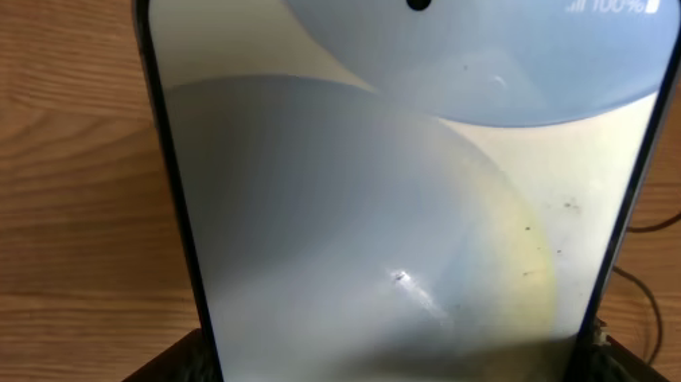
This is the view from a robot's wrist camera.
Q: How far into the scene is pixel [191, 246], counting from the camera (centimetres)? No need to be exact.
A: Close to 8 centimetres.
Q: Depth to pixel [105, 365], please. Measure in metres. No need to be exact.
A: The depth is 0.32 metres.
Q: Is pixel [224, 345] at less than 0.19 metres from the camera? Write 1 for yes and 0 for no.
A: 1
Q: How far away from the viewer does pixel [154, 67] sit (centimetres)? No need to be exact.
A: 6 centimetres or so.
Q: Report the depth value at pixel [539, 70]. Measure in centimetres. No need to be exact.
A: It's roughly 6 centimetres from the lens.
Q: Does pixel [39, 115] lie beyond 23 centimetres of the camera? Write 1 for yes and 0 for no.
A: 1
